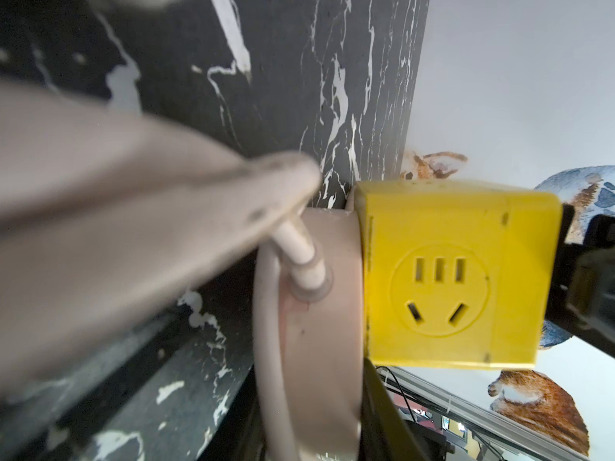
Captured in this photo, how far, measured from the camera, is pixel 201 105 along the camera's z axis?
2.75 inches

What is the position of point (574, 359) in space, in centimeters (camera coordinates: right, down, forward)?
(46.3, 20.9, 44.6)

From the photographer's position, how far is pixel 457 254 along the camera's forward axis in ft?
0.287

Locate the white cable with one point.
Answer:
(303,259)

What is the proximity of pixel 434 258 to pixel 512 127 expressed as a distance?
1.418 ft

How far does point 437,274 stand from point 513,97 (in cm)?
43.1

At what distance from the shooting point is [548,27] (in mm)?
327

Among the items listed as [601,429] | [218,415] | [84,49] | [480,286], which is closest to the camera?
[84,49]

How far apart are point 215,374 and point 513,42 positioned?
0.496 m

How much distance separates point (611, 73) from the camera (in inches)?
12.76

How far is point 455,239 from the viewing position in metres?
0.087

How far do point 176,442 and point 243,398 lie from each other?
0.148ft

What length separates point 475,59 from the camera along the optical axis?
368 millimetres

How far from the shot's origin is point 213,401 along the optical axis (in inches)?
4.32

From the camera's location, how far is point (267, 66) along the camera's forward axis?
0.288 feet

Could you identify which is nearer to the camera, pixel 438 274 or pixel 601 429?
pixel 438 274

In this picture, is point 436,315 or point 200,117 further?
point 436,315

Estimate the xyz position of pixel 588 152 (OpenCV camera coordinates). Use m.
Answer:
(0.408, -0.106, 0.366)
